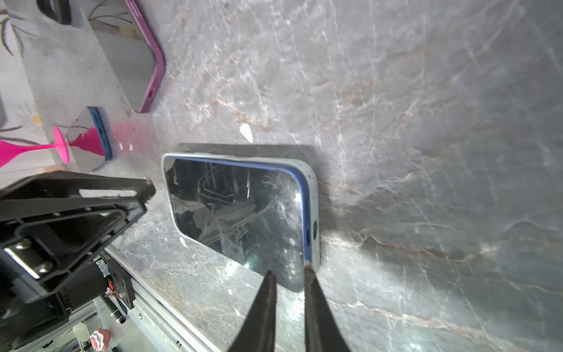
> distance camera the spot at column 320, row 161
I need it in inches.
~4.3 in
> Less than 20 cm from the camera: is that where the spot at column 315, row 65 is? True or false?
true
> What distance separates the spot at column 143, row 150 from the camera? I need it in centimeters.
~22.2 cm
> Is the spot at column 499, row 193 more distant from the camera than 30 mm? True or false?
true
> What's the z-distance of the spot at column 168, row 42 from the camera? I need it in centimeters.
~15.7 cm
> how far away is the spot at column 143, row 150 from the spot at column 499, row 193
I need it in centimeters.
~28.4 cm
